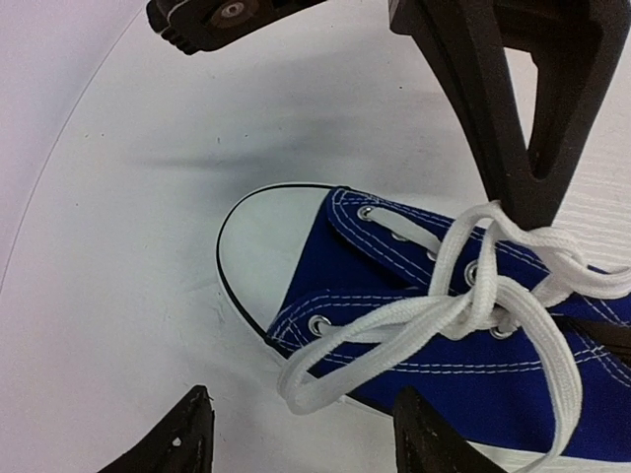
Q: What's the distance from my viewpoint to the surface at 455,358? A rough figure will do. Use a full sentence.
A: Along the camera's viewing axis, the surface at 455,358 is 108 mm out.
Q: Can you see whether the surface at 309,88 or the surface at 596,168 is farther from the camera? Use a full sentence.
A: Of the surface at 309,88 and the surface at 596,168, the one with the larger depth is the surface at 309,88.
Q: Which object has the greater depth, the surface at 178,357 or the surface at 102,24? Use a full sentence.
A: Of the surface at 178,357 and the surface at 102,24, the more remote from the camera is the surface at 102,24.
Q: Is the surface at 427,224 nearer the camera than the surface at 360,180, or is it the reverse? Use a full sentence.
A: The nearer to the camera, of the surface at 427,224 and the surface at 360,180, is the surface at 427,224.
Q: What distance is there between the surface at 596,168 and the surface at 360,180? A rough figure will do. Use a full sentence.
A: The 3D distance between the surface at 596,168 and the surface at 360,180 comes to 142 mm.
